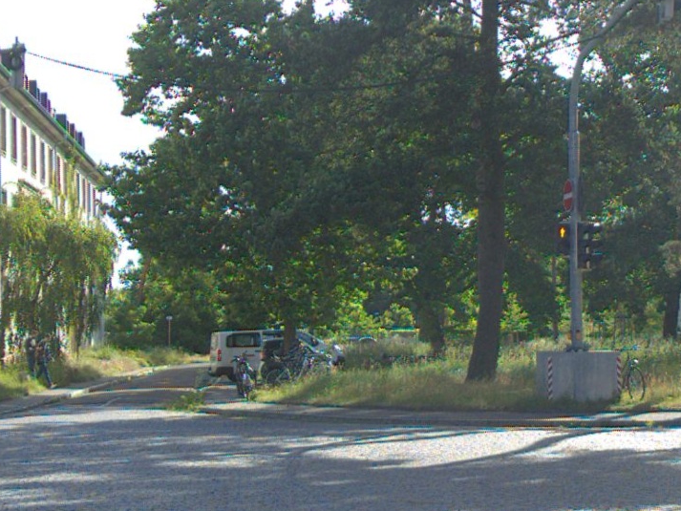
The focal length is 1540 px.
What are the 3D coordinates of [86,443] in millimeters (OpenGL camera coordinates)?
(-3730, -2633, -22585)

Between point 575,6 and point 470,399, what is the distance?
8442mm

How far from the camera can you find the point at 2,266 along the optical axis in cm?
5882

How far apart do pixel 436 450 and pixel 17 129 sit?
53049 mm

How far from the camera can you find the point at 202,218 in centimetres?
4917

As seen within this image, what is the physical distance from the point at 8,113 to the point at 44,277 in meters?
10.8

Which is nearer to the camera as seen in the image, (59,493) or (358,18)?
(59,493)

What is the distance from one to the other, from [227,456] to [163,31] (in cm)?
3363

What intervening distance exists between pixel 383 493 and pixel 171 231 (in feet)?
113

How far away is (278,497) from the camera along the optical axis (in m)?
14.7

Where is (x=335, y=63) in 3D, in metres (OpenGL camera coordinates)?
(-0.11, 4.23, -36.10)

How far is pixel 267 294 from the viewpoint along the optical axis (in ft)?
162

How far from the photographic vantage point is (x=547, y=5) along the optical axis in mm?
31320

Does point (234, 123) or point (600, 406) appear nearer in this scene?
point (600, 406)

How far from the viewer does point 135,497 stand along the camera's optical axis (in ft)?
49.0

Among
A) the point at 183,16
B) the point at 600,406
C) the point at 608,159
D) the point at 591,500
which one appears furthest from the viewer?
the point at 183,16

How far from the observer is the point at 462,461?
18.4 meters

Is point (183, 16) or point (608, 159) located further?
point (183, 16)

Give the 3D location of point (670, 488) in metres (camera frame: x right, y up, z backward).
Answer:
(3.24, -2.17, -14.98)

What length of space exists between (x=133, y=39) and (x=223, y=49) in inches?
170

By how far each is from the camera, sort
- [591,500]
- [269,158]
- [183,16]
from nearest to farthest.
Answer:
[591,500] < [269,158] < [183,16]

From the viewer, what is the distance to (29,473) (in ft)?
59.5

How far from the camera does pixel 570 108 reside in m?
32.3
